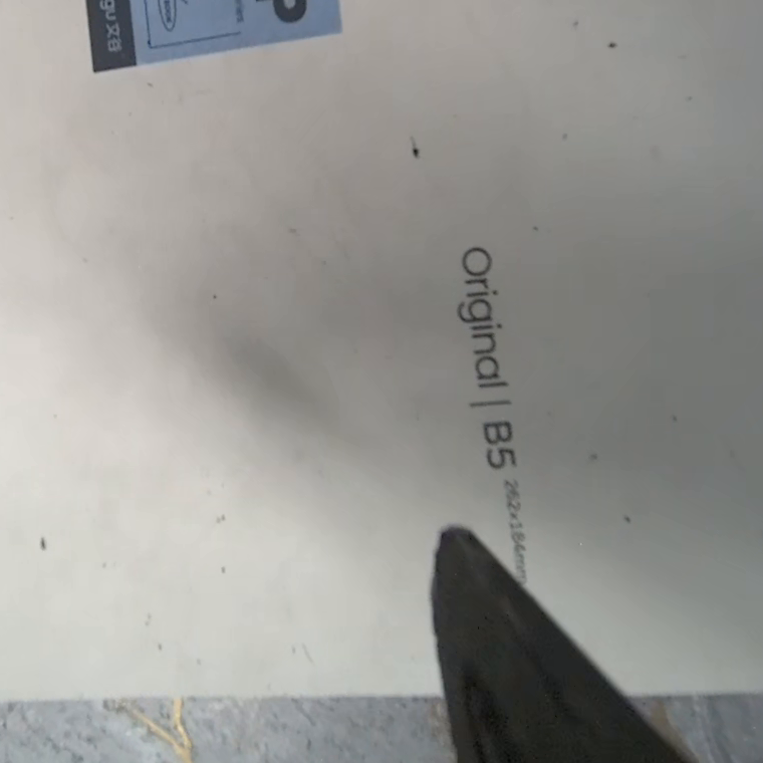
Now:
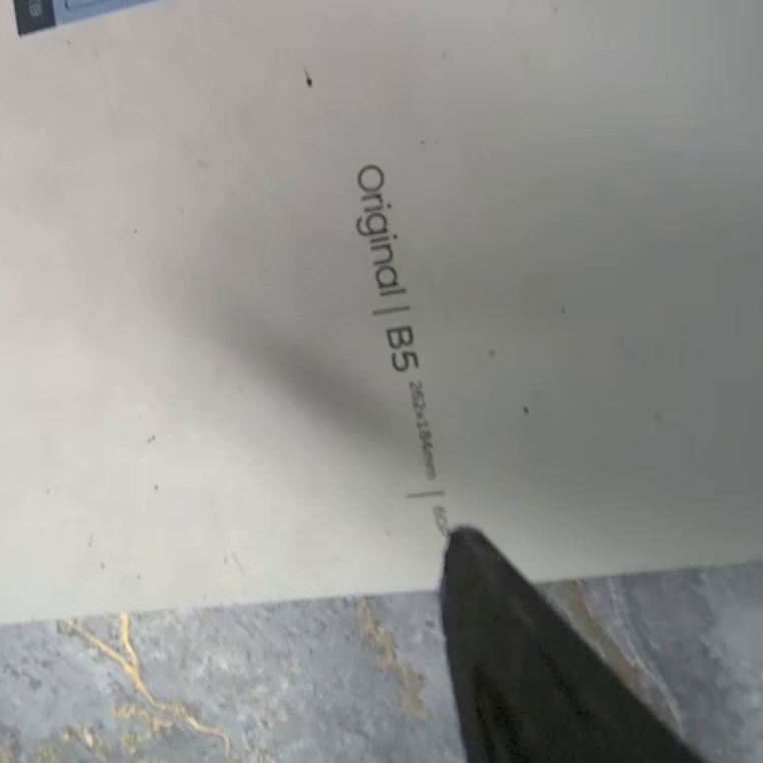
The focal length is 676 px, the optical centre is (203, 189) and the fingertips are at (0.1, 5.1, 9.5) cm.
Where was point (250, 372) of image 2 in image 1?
[331, 456]
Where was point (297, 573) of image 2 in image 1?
[370, 669]
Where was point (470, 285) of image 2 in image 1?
[576, 385]
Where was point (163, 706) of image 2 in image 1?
out of view
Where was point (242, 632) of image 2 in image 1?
[303, 721]
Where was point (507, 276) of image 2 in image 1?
[616, 378]
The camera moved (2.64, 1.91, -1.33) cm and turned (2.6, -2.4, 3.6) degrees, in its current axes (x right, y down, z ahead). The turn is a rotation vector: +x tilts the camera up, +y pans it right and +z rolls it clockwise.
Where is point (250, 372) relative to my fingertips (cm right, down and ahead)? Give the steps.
In image 1: (331, 456)
Lens distortion: small
Corrected for the turn = (331, 456) rotated by (-2.6, 2.4, -3.6) degrees = (381, 485)
Shift in x = 381 - 250 = 131 px
Pixels from centre = 381 - 203 = 178 px
Depth = (focal length * move right - pixels from centre * move ahead) / shift = (676 * 2.64 - 178 * (-1.33)) / 131 = (1784.64 - (-236.74)) / 131 = 2021.38 / 131 = 15.4 cm
Right of the camera ~ 1.1 cm
Down from the camera ~ 3.9 cm
Offset = (right, down, depth) - fingertips = (1.1, 3.9, 15.4) - (0.1, 5.1, 9.5) = (1.0, -1.2, 5.9) cm
Is that point where the fingertips would close? no
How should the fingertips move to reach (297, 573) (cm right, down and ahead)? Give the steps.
In image 1: (370, 669)
Lens distortion: small
Corrected for the turn = (370, 669) rotated by (-2.6, 2.4, -3.6) degrees = (439, 710)
Shift in x = 439 - 297 = 142 px
Pixels from centre = 439 - 203 = 236 px
Depth = (focal length * move right - pixels from centre * move ahead) / shift = (676 * 2.64 - 236 * (-1.33)) / 142 = (1784.64 - (-313.88)) / 142 = 2098.52 / 142 = 14.8 cm
Right of the camera ~ 2.1 cm
Down from the camera ~ 7.9 cm
Offset = (right, down, depth) - fingertips = (2.1, 7.9, 14.8) - (0.1, 5.1, 9.5) = (2.0, 2.8, 5.3) cm
Is that point where the fingertips would close? no
